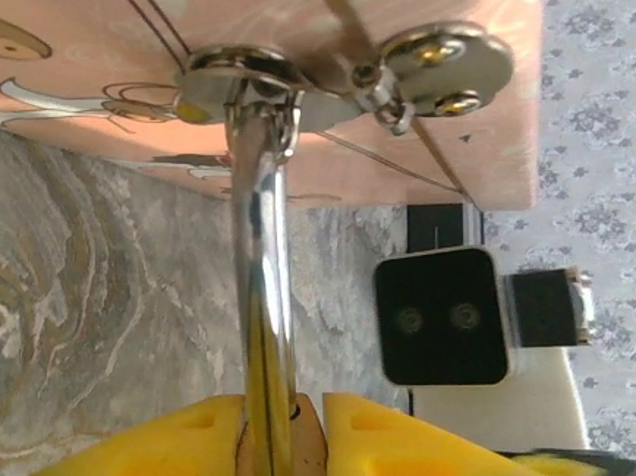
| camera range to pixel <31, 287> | 10.2 centimetres. |
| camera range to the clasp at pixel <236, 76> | 6.4 centimetres. |
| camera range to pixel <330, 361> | 26.5 centimetres. |
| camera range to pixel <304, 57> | 6.5 centimetres. |
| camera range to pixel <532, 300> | 17.9 centimetres. |
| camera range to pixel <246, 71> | 6.4 centimetres. |
